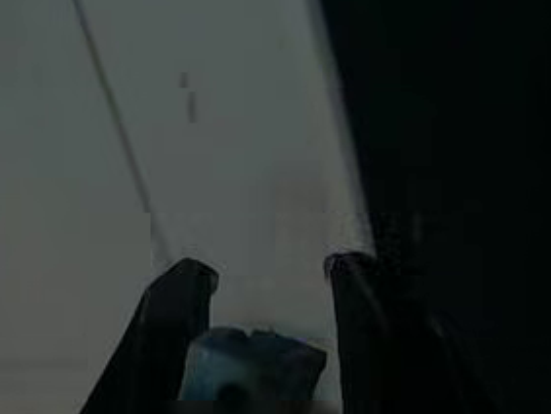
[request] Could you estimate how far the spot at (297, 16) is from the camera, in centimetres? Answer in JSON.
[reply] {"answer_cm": 55.4}
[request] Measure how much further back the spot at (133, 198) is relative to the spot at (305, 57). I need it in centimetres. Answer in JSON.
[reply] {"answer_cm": 13.0}
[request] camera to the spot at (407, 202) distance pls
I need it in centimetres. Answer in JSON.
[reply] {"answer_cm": 61.4}
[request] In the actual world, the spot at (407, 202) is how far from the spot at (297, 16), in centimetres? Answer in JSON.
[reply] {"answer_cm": 16.5}
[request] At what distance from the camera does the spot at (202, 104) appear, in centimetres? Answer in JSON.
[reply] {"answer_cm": 62.6}
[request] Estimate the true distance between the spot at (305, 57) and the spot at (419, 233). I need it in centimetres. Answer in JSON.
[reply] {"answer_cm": 16.5}
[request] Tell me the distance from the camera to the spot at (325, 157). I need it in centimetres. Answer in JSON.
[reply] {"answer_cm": 62.2}
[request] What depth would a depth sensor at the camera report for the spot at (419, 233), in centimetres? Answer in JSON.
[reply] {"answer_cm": 62.8}
